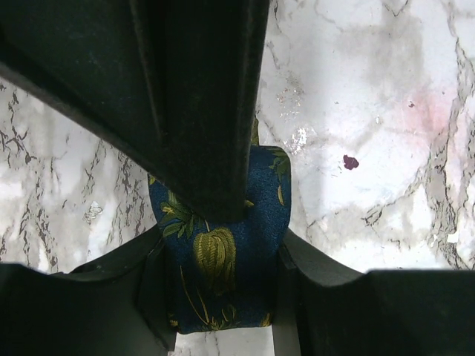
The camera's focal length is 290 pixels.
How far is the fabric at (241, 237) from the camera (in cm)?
10.0
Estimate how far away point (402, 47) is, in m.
0.166
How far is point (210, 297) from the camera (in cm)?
10.1
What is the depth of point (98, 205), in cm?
15.2
